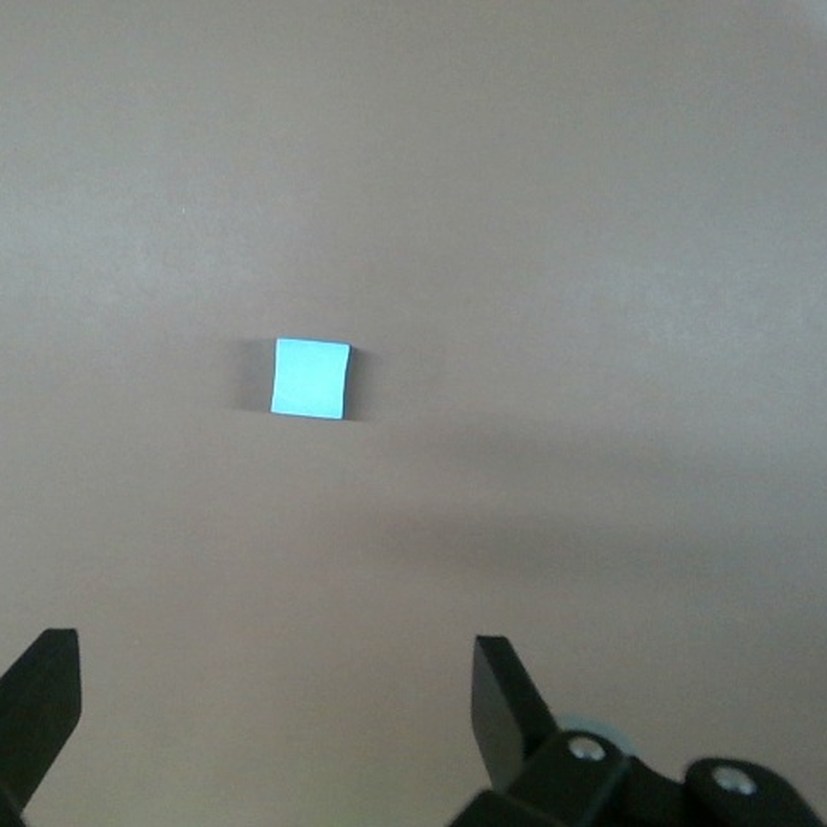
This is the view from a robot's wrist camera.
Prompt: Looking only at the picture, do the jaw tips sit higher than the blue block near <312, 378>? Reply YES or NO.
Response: NO.

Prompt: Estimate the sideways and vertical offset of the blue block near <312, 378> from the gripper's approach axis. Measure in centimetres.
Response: Shift 0.4 cm to the right and 6.3 cm up.

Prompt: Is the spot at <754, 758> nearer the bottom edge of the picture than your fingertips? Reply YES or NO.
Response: YES.

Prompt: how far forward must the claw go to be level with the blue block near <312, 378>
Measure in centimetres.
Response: That'd be 39.2 cm.

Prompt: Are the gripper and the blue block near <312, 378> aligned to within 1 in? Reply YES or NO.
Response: NO

